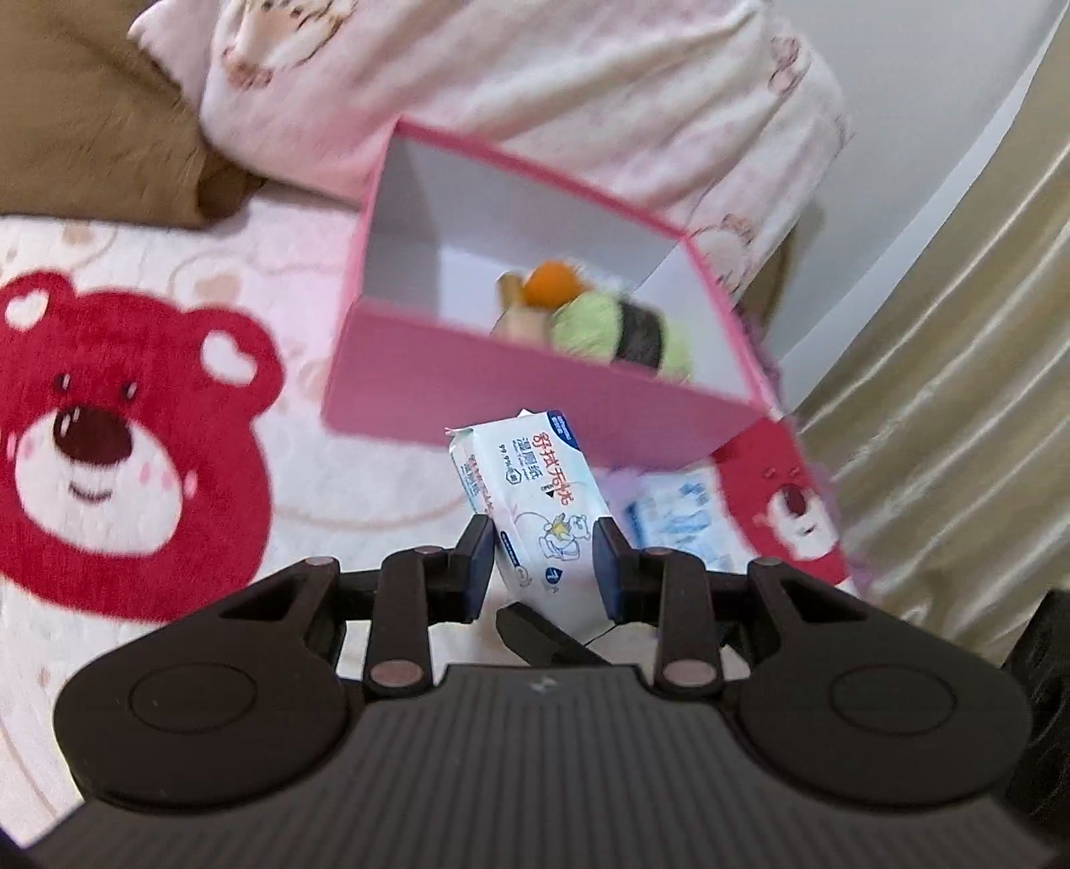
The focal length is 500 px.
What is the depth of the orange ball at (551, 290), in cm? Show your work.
Physical span ≈ 3.8 cm
Opposite edges: (537, 268), (562, 306)
Span in the image = √((562 - 537)² + (306 - 268)²) = 45 px
Distance from the camera = focal length × physical span / span in the image = 500 × 3.8 / 45 = 42.2 cm
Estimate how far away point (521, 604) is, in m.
0.149
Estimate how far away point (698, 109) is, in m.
0.389
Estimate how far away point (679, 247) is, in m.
0.448
